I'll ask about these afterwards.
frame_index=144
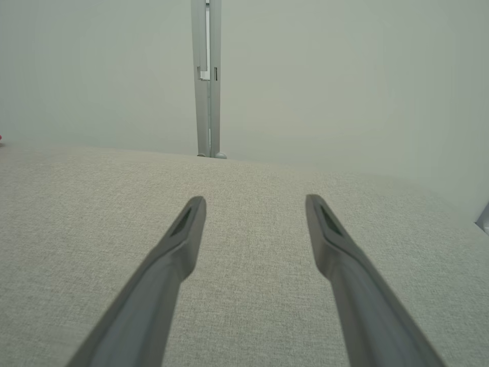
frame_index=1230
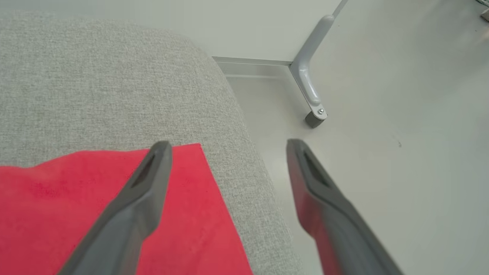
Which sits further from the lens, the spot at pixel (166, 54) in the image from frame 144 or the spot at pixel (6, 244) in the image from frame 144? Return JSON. {"estimate": "spot at pixel (166, 54) in the image from frame 144"}
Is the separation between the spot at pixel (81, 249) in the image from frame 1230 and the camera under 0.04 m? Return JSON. {"estimate": false}
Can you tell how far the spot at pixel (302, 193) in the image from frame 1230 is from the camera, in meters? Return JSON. {"estimate_m": 0.089}
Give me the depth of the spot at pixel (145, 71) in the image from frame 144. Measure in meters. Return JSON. {"estimate_m": 0.726}
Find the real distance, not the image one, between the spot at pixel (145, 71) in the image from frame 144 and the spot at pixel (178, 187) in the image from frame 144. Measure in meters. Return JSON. {"estimate_m": 0.519}
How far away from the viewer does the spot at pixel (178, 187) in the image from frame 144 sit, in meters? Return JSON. {"estimate_m": 0.375}
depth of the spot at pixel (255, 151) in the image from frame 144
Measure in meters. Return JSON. {"estimate_m": 0.827}
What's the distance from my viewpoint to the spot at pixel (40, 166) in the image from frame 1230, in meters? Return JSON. {"estimate_m": 0.171}
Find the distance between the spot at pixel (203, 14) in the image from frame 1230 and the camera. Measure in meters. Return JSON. {"estimate_m": 0.645}
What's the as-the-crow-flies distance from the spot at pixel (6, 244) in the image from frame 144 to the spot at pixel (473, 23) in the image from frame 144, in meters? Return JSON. {"estimate_m": 1.010}
